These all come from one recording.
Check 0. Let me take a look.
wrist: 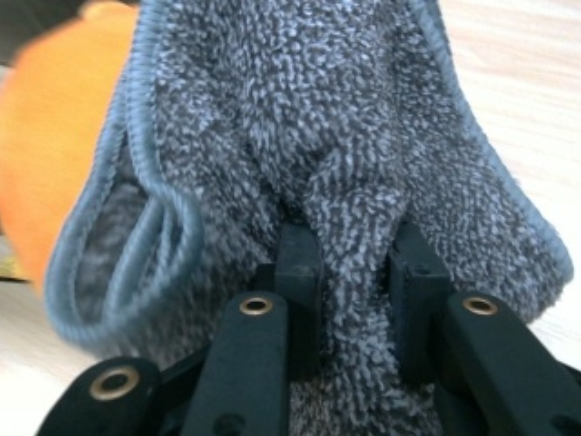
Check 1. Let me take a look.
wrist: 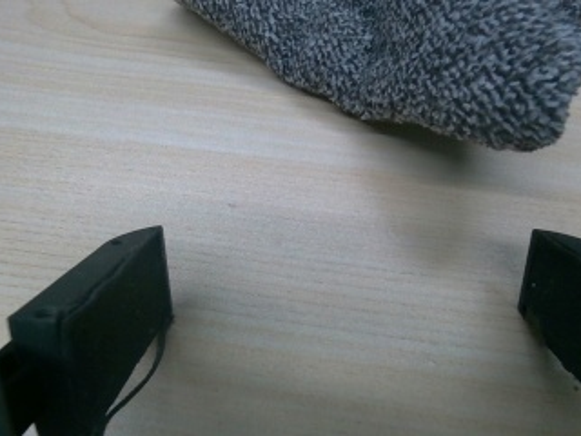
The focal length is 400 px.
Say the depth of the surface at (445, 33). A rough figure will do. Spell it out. three inches
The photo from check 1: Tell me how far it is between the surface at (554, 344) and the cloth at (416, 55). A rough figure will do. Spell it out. three inches
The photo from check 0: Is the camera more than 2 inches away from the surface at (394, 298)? yes
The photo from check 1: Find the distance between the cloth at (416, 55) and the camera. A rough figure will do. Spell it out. four inches
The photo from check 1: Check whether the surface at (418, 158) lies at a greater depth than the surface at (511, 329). yes
